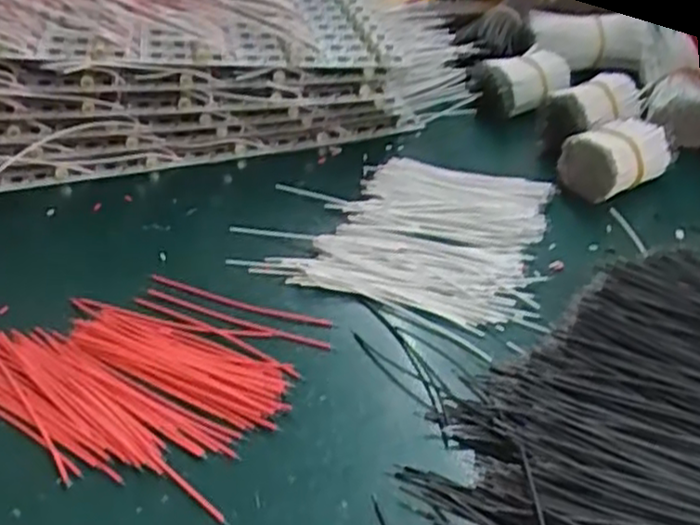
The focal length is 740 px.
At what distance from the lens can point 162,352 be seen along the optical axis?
0.877 ft

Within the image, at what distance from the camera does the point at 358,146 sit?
1.367 ft

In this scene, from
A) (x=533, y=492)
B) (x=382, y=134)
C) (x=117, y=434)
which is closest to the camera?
(x=533, y=492)

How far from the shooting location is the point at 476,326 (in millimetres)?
282

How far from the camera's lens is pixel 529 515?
204 millimetres

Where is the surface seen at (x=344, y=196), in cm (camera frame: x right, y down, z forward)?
(-0.3, -3.3, 36.5)

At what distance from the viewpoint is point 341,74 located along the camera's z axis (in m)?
0.391

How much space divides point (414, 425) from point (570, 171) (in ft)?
0.575

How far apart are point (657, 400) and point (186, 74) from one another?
10.49 inches

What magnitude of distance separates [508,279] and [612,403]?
3.26 inches

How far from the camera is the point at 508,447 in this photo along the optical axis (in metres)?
0.220

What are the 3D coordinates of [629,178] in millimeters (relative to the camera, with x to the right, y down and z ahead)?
(133, -40, 351)

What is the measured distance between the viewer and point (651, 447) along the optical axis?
0.219m

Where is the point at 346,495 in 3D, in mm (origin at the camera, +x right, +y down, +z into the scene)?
(-1, 69, 218)

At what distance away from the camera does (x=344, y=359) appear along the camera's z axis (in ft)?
0.885

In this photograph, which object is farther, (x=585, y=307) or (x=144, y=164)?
(x=144, y=164)

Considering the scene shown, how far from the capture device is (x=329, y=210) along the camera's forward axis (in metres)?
0.349

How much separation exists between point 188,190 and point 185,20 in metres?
0.094

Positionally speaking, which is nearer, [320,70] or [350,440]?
[350,440]

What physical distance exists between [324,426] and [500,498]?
6.2 cm

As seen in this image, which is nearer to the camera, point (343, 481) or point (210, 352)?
point (343, 481)

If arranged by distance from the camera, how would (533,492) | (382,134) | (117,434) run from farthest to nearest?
(382,134) > (117,434) > (533,492)

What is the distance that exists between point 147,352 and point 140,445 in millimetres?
45
